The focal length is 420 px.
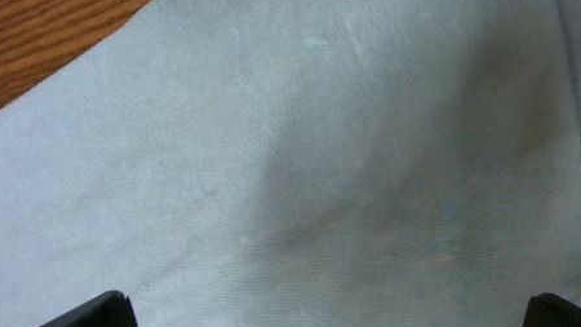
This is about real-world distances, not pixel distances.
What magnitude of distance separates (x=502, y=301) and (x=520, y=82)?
0.245 feet

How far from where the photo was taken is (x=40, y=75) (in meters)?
0.18

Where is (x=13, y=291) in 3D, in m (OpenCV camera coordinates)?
(-0.136, 0.063, 0.218)

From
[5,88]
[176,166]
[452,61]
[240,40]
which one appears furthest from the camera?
[5,88]

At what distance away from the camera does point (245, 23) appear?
14.7 cm

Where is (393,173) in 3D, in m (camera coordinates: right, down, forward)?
(0.035, 0.004, 0.141)

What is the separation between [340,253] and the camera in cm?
15.5

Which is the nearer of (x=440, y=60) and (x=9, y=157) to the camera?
(x=440, y=60)

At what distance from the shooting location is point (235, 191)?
16.4 cm

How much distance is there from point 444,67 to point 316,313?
0.10 metres

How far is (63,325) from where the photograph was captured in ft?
0.25

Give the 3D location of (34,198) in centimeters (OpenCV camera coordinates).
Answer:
(-11.5, 1.6, 19.9)

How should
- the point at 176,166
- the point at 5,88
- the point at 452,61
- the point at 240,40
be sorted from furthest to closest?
the point at 5,88, the point at 176,166, the point at 240,40, the point at 452,61

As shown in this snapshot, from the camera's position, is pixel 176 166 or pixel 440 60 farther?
pixel 176 166

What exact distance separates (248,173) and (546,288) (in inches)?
4.39

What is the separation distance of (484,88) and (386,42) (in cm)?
3.4

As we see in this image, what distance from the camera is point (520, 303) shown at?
5.38 inches

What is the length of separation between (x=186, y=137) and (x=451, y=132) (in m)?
0.10

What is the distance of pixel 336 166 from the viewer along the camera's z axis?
0.15 m

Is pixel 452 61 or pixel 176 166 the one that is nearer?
pixel 452 61

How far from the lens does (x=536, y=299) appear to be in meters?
0.09

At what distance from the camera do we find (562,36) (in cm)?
11.5

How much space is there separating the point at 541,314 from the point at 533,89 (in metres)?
0.07
